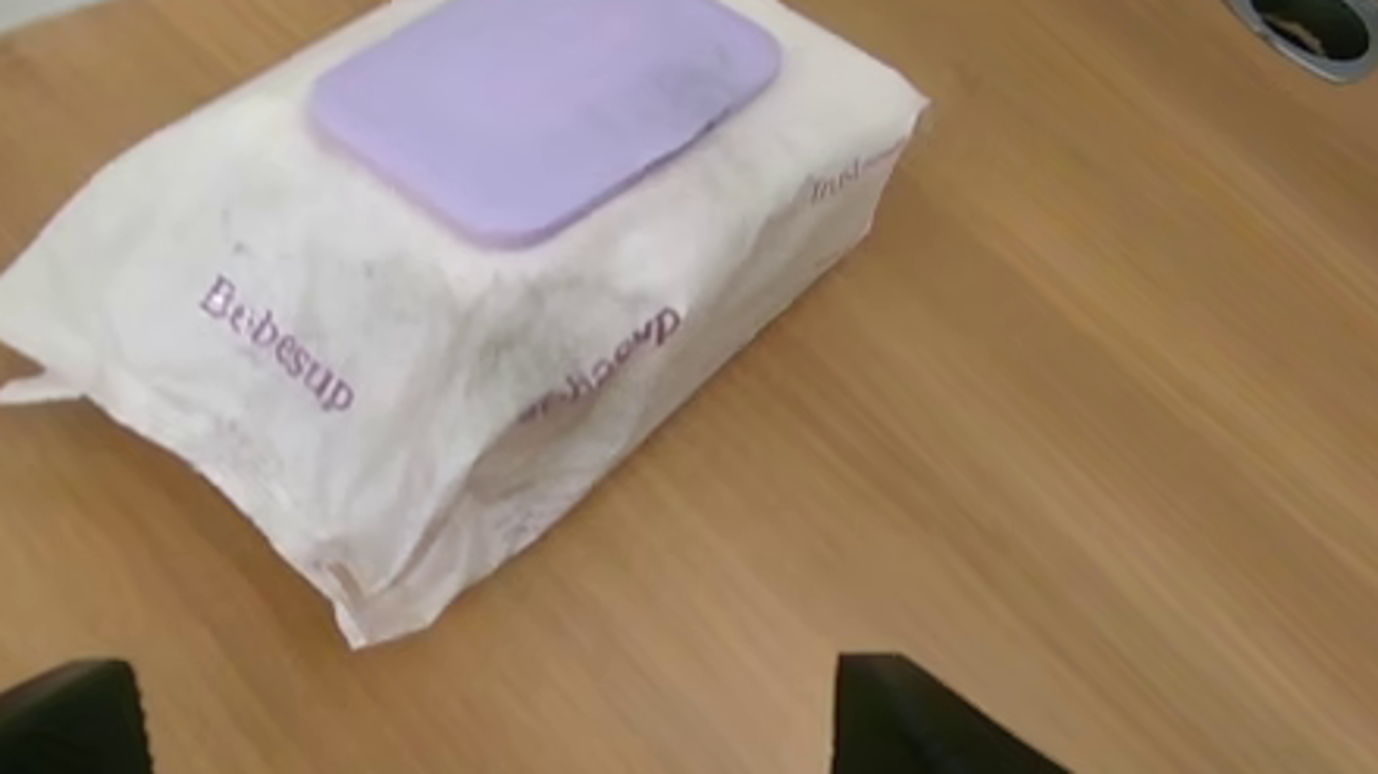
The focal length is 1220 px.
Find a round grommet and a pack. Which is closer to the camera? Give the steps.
Round grommet: pixel (1304, 10), depth ≈ 50.7 cm
Pack: pixel (440, 361), depth ≈ 25.0 cm
Comparison: 25.0 < 50.7
Closer to the camera: pack
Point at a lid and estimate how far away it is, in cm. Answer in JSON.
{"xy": [546, 86], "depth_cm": 27.7}
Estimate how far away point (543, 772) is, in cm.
27.6
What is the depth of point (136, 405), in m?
0.266
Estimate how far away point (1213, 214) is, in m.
0.425
